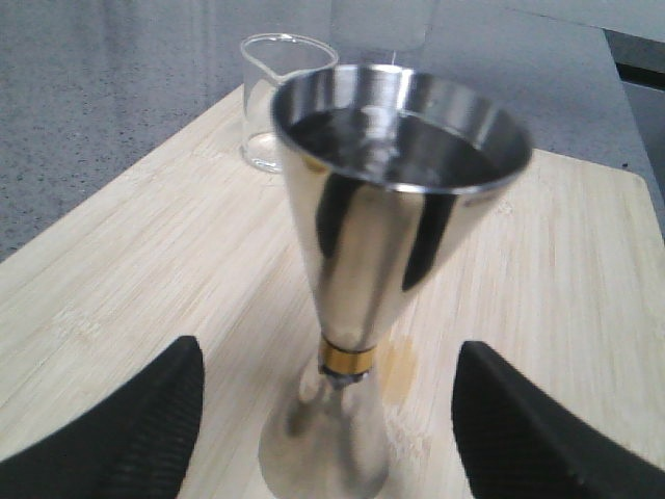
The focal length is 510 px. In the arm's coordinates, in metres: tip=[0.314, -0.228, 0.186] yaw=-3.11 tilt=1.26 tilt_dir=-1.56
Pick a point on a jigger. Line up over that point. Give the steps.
Jigger: at (378, 270)
Where the gripper would land: (331, 374)
Gap right in the picture ≈ 0.005 m
Gap up in the picture ≈ -0.002 m
Picture right, in the arm's axes = (cos(yaw), sin(yaw)) = (cos(-3.11), sin(-3.11)) = (-1.000, -0.032)
Picture up, in the arm's axes = (-sin(yaw), cos(yaw)) = (0.032, -1.000)
Move = gap right × picture right + gap up × picture up = 0.005 × (-1.000, -0.032) + (-0.002) × (0.032, -1.000) = (-0.005, 0.002) m
Target = tip + move = (0.314, -0.228) + (-0.005, 0.002) = (0.309, -0.226) m
Distance to move = √((-0.005)² + 0.002²) = 0.005 m
Lined up to begin with (within 0.02 m)? 0.005 < 0.02, so yes
